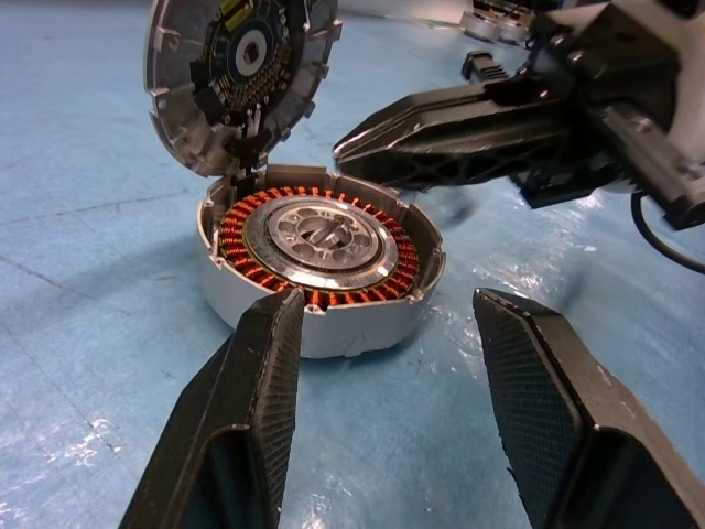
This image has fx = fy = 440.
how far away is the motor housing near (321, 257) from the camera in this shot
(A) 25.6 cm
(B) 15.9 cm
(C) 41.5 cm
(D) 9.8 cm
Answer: B
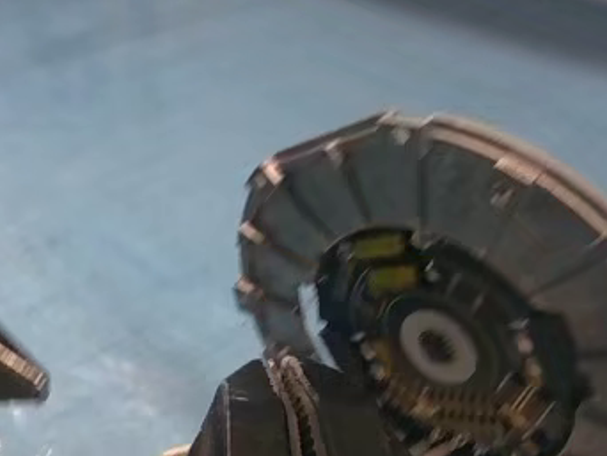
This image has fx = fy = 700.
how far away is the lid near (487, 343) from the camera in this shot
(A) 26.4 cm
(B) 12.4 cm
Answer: B
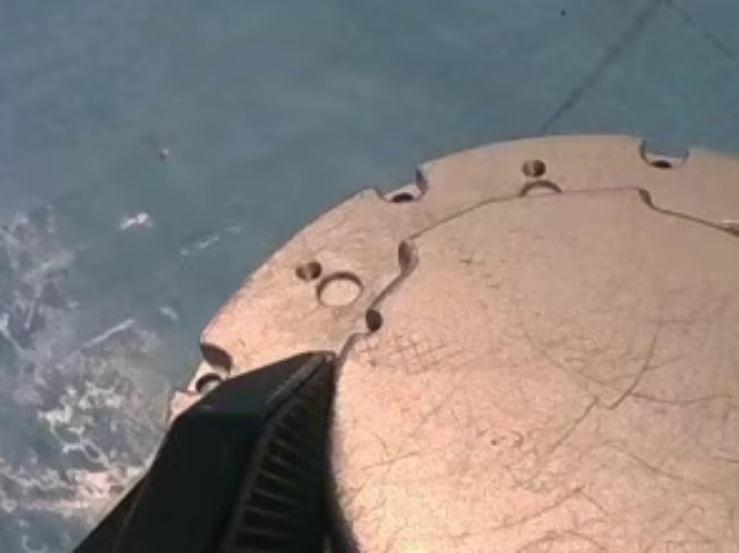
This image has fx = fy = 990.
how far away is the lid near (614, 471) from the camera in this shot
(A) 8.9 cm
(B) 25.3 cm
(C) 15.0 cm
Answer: A
